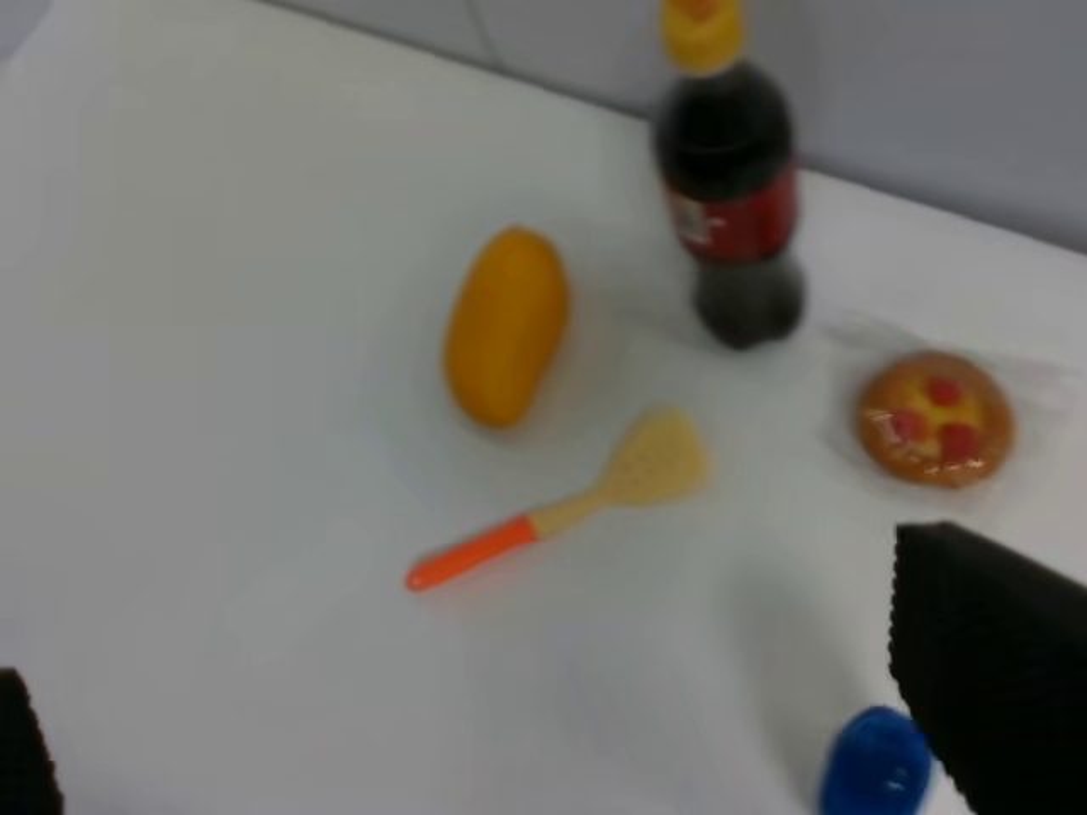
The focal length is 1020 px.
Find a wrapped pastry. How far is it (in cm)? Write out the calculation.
Location: (933, 418)
Edge pixels: (924, 485), (946, 354)
Apparent size = √((946 − 924)² + (485 − 354)²) = 133 px
Real size ≈ 7.0 cm
Depth = focal length × real size / apparent size = 1020 × 7.0 / 133 = 53.7 cm
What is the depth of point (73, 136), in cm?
77.4
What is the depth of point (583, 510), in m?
0.555
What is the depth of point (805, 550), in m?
0.510
